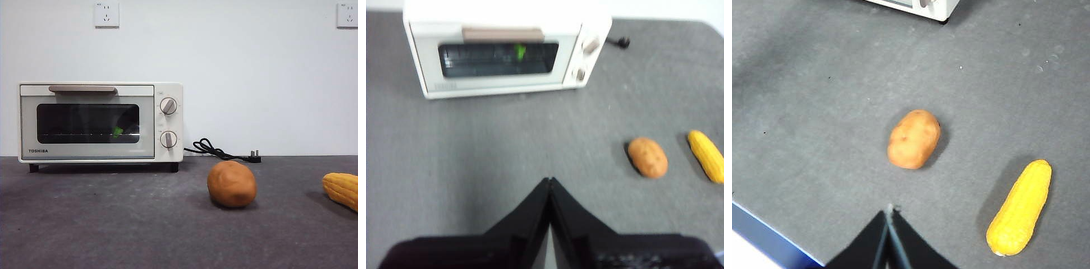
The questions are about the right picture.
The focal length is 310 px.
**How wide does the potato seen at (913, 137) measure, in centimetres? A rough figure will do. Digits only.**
6

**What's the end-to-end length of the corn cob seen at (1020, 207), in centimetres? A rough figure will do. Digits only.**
13

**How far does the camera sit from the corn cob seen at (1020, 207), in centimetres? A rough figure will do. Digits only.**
36

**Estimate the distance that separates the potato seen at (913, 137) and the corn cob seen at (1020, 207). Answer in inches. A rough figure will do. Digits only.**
6

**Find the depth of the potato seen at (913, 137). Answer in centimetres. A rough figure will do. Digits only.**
41

